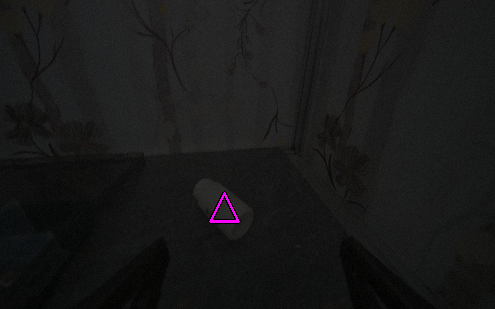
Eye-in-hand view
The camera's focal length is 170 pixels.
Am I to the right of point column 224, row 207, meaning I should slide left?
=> yes
